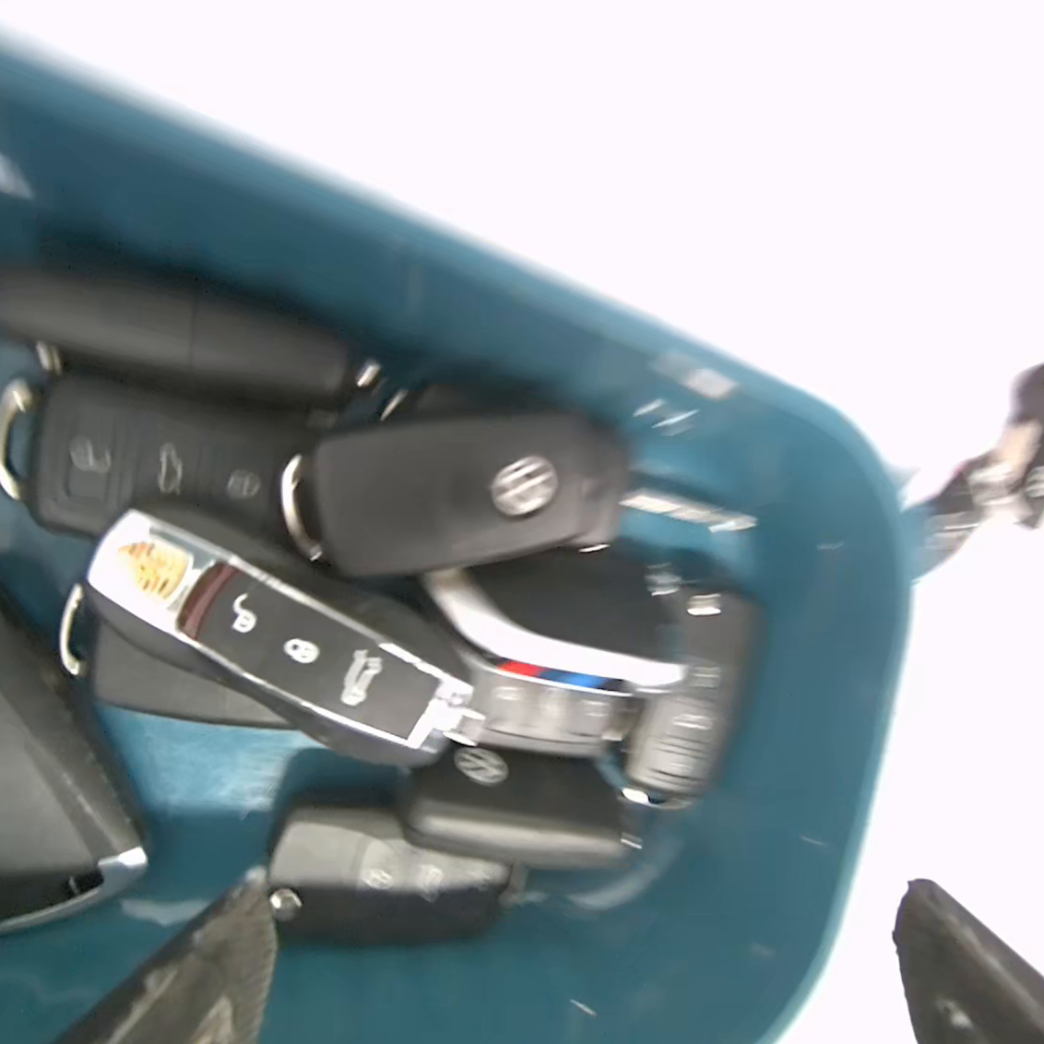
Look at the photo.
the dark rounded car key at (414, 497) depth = 13.4 centimeters
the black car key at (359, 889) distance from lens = 15.5 centimeters
